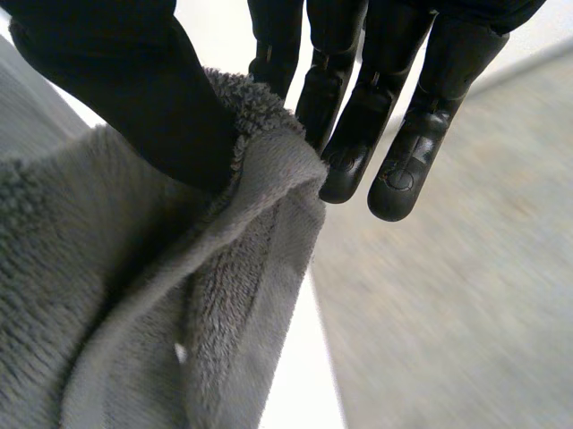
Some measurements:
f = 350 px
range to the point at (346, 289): 26.7 in
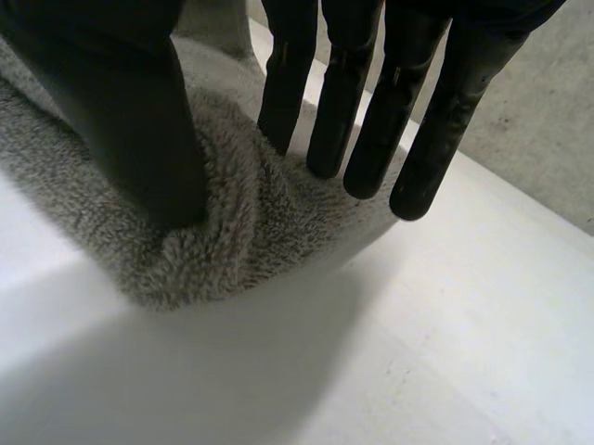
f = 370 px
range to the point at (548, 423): 6.7 in
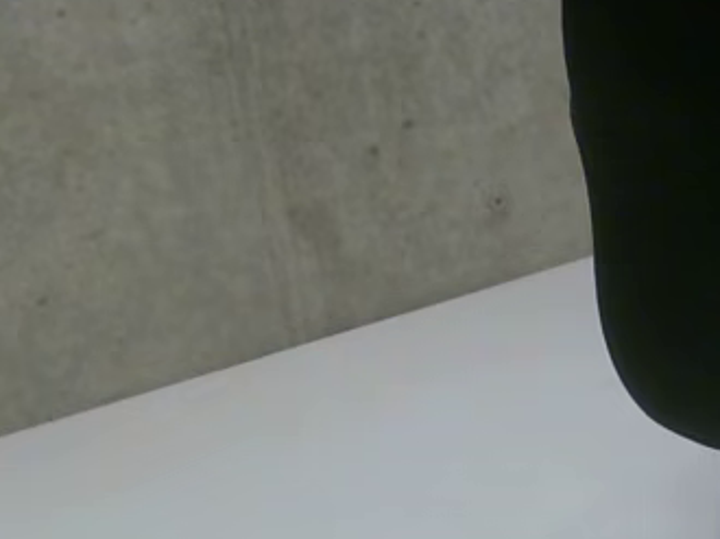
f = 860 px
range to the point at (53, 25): 25.2 in
